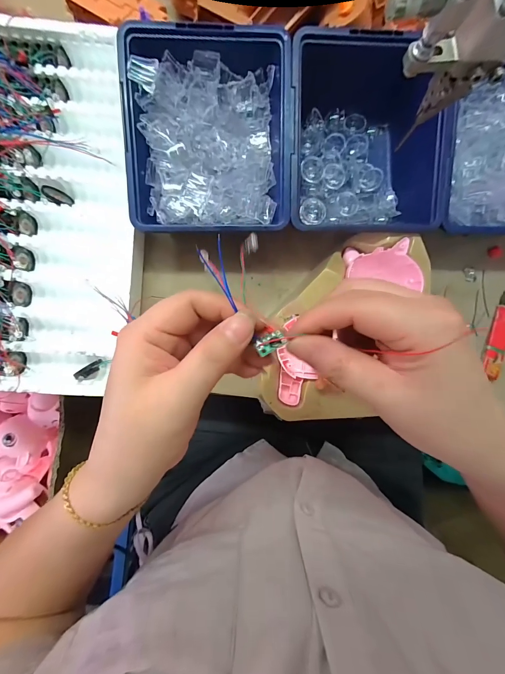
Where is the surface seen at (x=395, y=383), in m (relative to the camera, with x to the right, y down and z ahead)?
(0.067, 0.022, 0.139)

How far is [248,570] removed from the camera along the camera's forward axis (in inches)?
7.63

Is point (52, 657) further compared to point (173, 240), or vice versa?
point (173, 240)

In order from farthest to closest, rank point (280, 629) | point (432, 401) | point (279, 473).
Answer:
point (279, 473), point (280, 629), point (432, 401)

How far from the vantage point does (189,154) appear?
0.27m

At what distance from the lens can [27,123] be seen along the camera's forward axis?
11.00 inches

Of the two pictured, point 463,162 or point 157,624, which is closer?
point 157,624

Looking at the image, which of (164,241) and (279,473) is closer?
(279,473)

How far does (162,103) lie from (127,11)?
0.12 meters

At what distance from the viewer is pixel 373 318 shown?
5.28 inches

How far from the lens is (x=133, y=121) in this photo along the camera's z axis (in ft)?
0.85

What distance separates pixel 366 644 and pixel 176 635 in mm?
98

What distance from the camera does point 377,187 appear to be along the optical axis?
1.053 feet

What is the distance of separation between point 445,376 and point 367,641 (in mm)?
144

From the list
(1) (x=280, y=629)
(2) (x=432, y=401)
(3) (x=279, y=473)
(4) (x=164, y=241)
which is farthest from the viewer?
(4) (x=164, y=241)

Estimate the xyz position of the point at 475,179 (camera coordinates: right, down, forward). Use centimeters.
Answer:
(21.8, -15.4, 29.2)

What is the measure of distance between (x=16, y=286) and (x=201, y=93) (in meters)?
0.25

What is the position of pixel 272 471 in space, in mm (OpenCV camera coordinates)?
(19, 128, 285)

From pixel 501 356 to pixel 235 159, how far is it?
0.35 metres

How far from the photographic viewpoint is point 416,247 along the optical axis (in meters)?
0.29

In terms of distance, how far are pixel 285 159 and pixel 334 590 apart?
1.053 feet

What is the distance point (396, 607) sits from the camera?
0.18 meters

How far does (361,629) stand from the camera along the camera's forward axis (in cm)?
15.9
